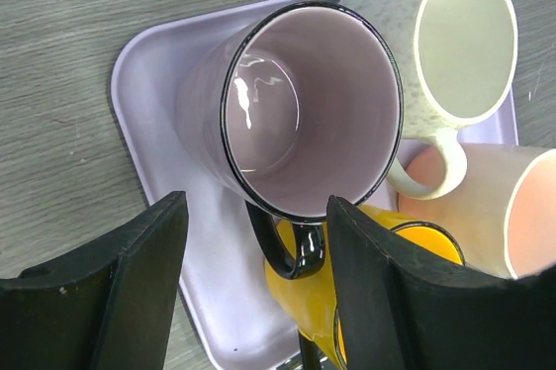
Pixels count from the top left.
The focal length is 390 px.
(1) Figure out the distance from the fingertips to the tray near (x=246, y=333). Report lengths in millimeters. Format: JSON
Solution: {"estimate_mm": 141}
